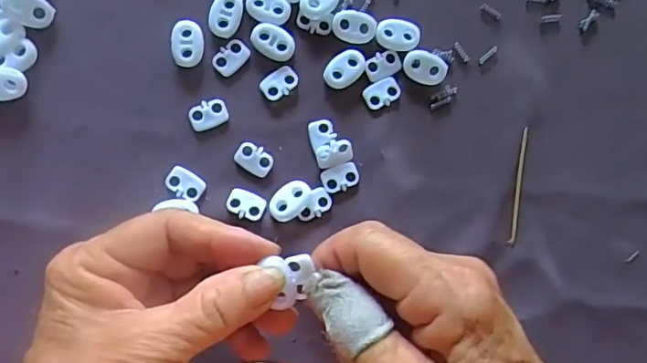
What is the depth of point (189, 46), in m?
0.262
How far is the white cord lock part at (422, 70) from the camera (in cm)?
27.5
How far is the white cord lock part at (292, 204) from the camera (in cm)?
26.6
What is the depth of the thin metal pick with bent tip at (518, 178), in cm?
27.9
